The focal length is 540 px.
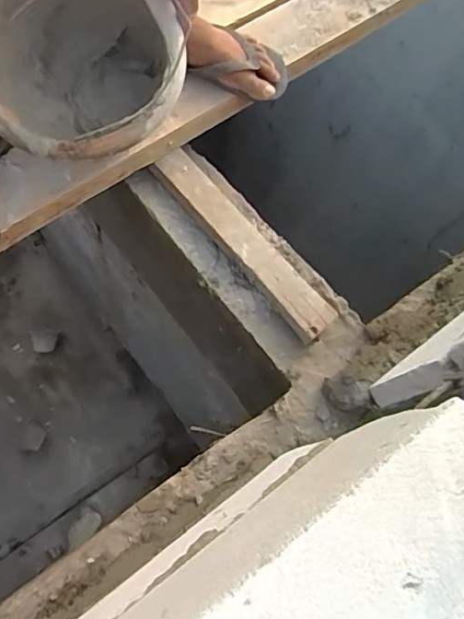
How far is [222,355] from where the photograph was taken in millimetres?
1033

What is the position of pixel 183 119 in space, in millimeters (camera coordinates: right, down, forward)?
(-74, -288, 787)

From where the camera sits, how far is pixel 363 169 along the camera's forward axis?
2.069m

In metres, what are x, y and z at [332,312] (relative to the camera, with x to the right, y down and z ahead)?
(0.137, 0.000, 0.784)

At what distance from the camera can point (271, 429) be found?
758 millimetres

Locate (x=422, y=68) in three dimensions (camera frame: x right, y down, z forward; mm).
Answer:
(567, -735, 1651)

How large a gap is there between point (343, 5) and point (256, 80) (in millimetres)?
253

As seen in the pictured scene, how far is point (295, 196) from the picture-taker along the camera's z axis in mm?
2568

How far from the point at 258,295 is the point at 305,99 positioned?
1.593 meters

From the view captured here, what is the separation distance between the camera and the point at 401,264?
6.906ft

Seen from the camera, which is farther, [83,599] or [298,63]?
[298,63]

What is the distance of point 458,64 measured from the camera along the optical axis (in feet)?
5.178

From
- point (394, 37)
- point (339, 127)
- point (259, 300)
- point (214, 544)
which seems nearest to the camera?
point (214, 544)

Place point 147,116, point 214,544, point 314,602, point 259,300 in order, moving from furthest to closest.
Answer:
point 259,300 > point 147,116 > point 214,544 > point 314,602

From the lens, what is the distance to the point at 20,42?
0.655m

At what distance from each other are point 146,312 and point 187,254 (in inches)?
22.30

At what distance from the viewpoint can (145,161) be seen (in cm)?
79.2

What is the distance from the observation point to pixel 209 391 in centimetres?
129.9

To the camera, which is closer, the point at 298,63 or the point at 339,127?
the point at 298,63

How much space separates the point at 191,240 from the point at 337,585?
1.965ft

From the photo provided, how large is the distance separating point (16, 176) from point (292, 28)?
1.700 feet

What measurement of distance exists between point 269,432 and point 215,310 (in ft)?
0.652

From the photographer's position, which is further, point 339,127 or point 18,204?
point 339,127
